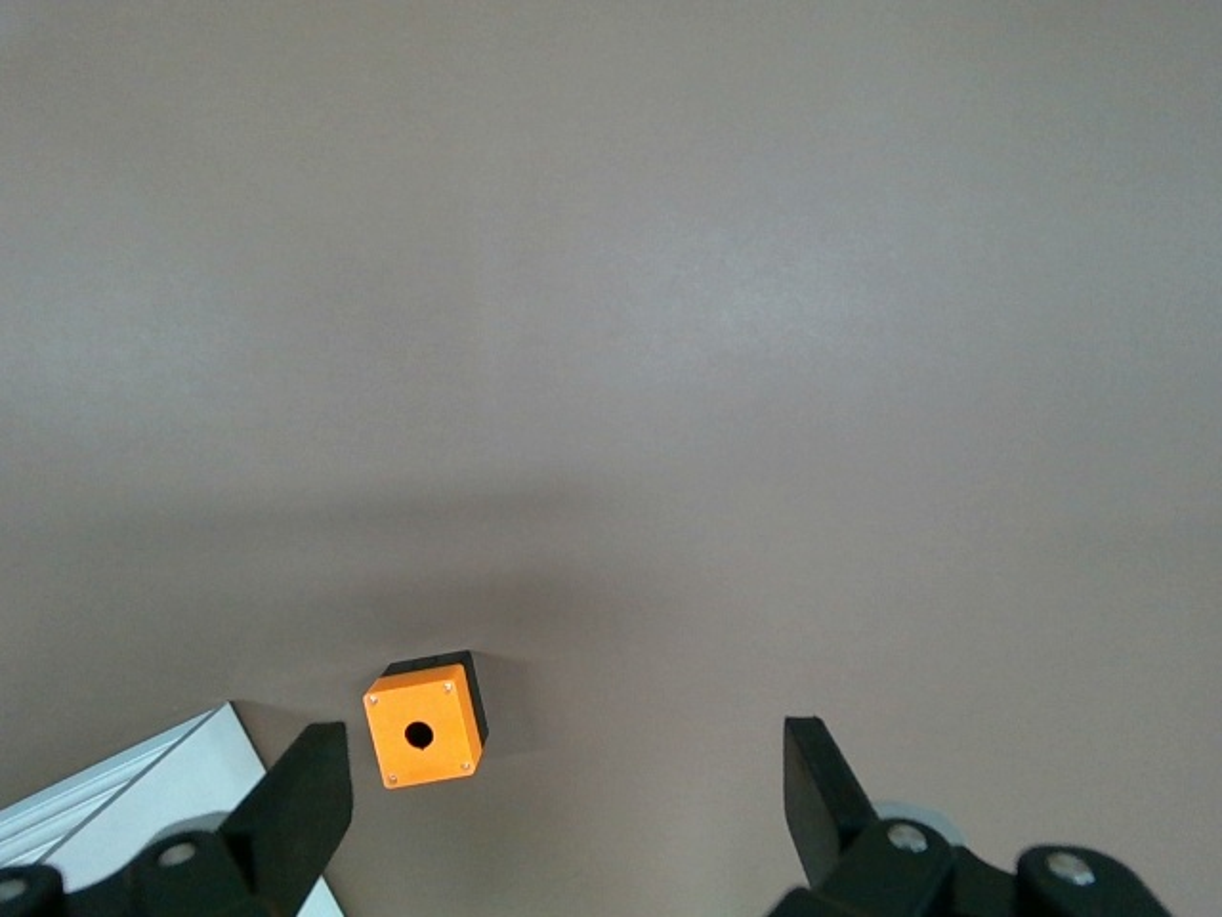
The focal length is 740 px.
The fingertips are forty-four centimetres off the tabletop.
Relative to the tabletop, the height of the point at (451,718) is six centimetres.
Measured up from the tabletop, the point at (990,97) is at zero centimetres.
